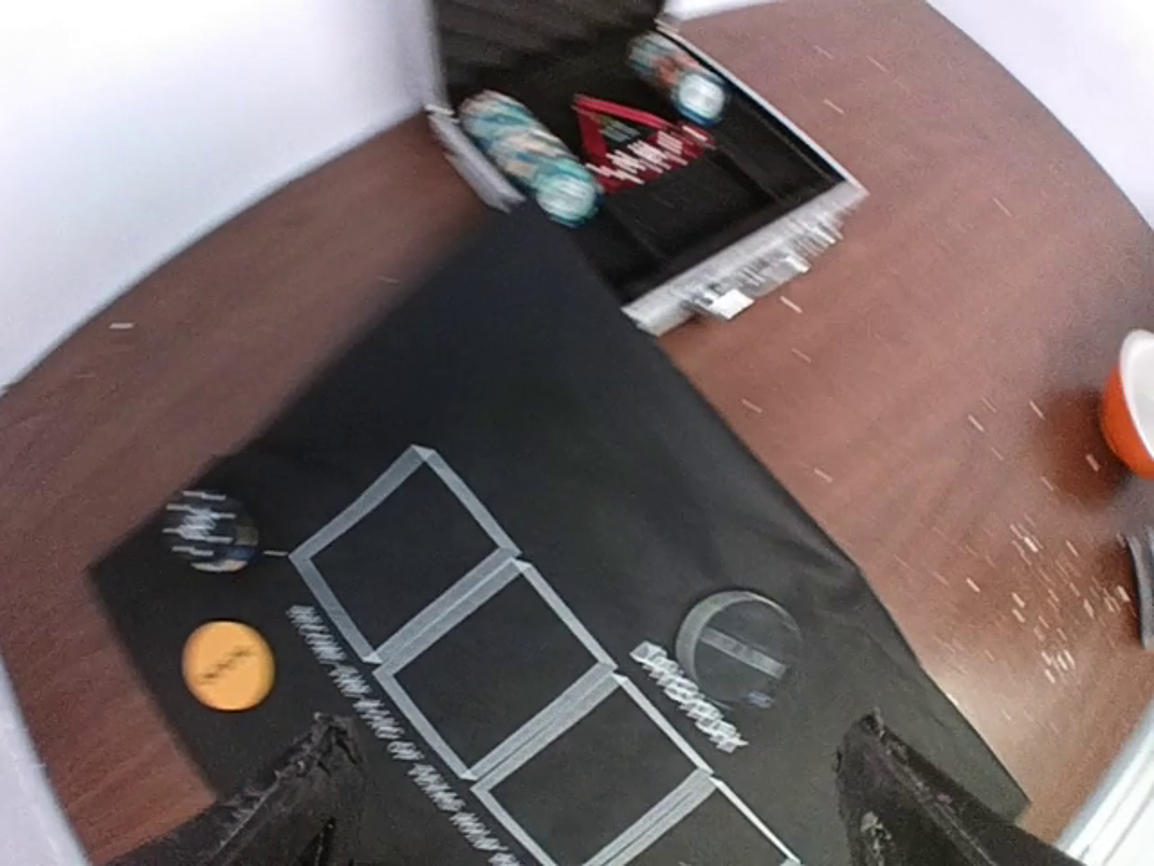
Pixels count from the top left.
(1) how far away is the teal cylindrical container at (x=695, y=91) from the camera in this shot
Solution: 0.381 m
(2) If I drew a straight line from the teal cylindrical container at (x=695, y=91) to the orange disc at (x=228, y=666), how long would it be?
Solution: 0.476 m
